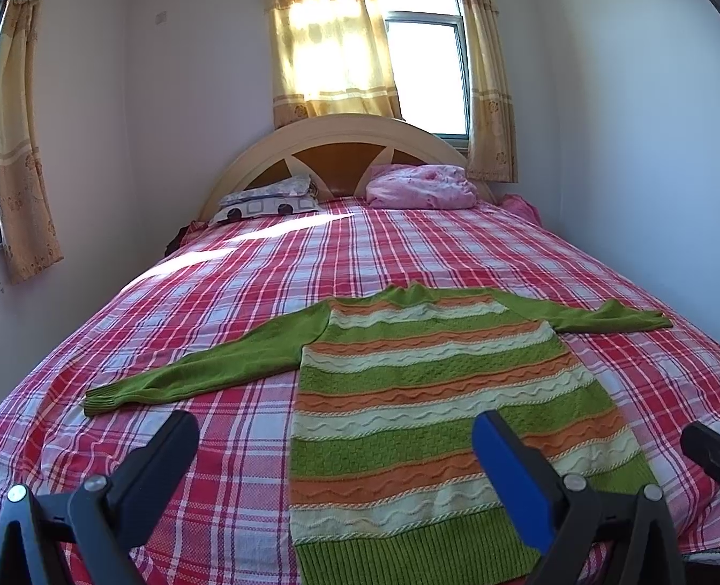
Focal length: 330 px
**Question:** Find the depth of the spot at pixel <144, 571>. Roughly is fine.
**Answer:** Around 17 centimetres

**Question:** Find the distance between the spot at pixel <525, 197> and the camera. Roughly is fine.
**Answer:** Around 204 centimetres

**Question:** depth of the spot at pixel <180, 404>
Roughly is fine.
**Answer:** Around 38 centimetres

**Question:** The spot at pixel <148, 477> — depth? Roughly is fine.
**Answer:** Around 6 centimetres

